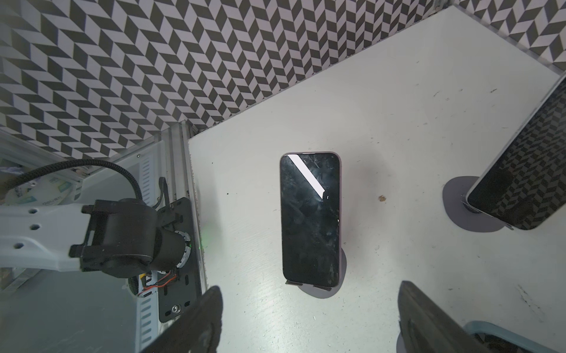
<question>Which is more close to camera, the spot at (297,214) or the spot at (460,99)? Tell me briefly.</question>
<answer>Closer: the spot at (297,214)</answer>
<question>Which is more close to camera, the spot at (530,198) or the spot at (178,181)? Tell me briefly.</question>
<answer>Closer: the spot at (530,198)</answer>
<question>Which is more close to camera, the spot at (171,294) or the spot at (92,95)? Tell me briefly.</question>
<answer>Closer: the spot at (171,294)</answer>
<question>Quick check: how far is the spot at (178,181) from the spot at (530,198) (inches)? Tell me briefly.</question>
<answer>22.6 in</answer>
